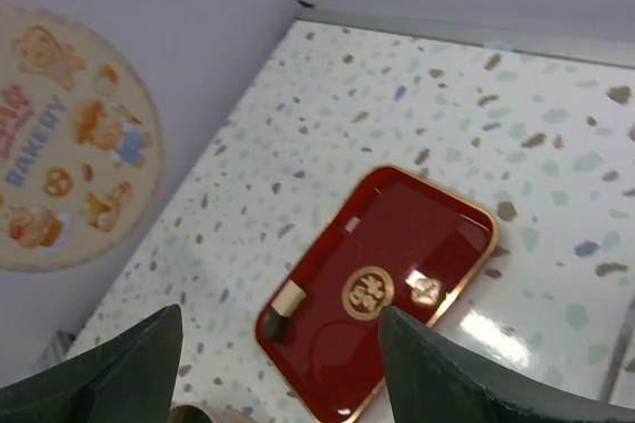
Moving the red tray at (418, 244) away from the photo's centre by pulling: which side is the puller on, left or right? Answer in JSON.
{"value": "right"}
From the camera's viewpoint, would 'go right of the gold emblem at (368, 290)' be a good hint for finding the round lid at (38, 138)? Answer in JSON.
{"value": "no"}
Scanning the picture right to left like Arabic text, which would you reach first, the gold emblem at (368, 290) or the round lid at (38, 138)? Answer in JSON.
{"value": "the gold emblem"}
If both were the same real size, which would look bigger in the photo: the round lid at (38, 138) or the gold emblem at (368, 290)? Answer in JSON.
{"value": "the round lid"}
